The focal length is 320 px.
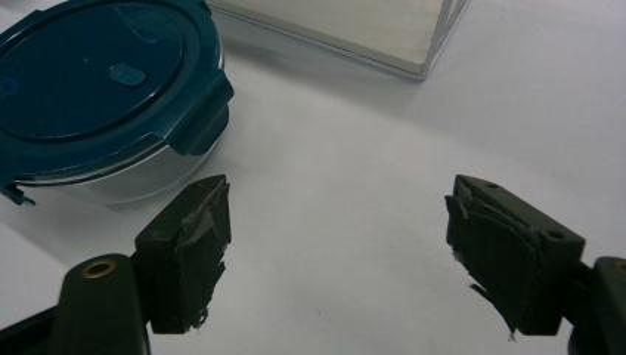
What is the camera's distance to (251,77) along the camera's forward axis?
0.264 m

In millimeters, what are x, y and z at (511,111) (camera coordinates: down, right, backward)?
(-48, 145, -232)

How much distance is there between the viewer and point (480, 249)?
8.3cm

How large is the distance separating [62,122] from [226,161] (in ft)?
0.307

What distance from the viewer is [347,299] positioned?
0.175 meters

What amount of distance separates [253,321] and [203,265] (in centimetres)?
11.0

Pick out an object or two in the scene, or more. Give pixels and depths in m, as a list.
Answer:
- container (104,88): 0.167 m

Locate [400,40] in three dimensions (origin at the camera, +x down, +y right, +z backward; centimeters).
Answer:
(-10.9, 7.0, -25.5)

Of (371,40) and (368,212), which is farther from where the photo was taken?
(371,40)

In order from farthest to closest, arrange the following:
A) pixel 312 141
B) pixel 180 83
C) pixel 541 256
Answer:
pixel 312 141
pixel 180 83
pixel 541 256

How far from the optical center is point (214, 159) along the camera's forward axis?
0.742 feet

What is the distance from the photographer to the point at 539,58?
25.6 centimetres

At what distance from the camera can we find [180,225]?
7.1cm

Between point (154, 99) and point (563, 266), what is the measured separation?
0.173 metres

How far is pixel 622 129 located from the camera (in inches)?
8.64

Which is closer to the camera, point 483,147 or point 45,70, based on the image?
point 45,70

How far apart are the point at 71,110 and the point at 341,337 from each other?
18.0 centimetres

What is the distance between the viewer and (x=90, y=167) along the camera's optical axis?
14.8 cm
